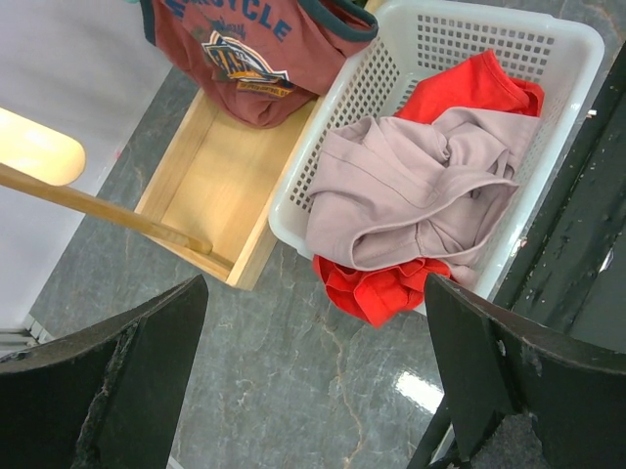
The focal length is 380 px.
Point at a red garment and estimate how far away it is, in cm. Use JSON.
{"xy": [375, 295], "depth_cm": 37.4}
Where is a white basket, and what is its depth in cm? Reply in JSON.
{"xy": [426, 36], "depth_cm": 50.1}
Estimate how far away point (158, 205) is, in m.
0.647
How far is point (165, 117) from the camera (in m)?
0.727
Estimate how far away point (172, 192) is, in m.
0.659
